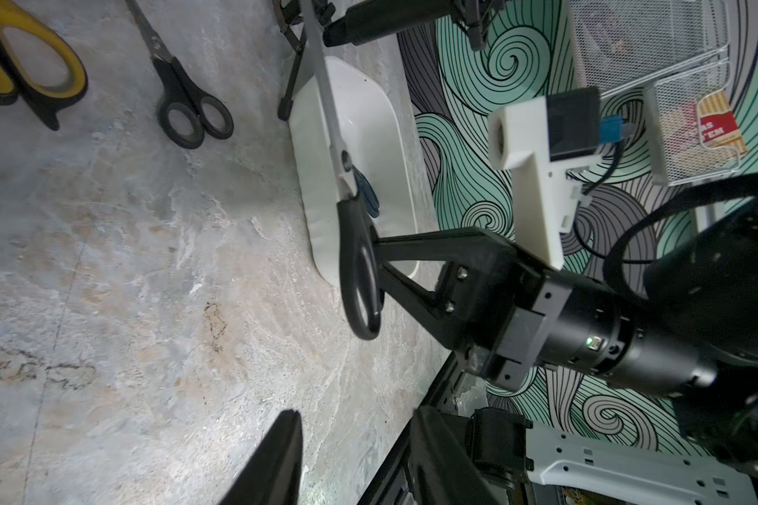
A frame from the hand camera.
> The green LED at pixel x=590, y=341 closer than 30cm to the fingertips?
yes
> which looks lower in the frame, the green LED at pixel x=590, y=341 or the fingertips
the fingertips
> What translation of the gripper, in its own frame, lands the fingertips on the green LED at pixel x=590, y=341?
13.3cm right / 2.5cm down / 6.4cm forward
